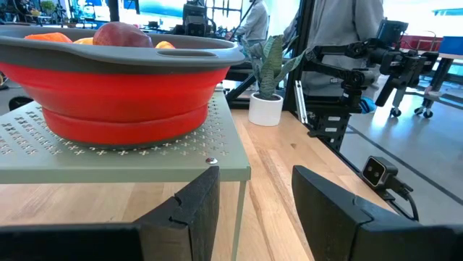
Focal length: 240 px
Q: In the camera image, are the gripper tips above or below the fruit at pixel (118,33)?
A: The gripper tips appear below the fruit at pixel (118,33) in the camera image.
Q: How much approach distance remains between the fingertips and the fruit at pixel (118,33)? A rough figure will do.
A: 11 cm in the pointing direction.
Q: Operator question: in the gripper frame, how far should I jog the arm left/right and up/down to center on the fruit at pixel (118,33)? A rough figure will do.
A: It's 10 cm left and 7 cm up in the gripper's frame.
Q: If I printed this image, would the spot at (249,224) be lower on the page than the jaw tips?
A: Yes.
